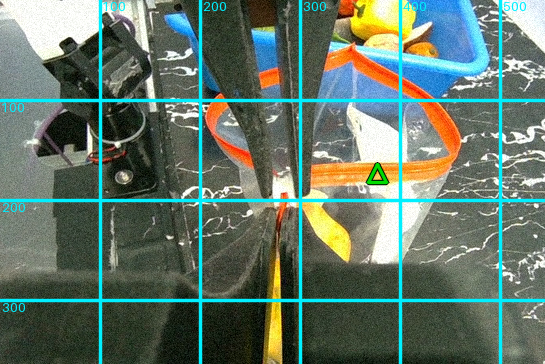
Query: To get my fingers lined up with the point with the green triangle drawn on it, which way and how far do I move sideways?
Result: Right by 4.7 centimetres
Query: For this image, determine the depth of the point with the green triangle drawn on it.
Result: 17.1 centimetres
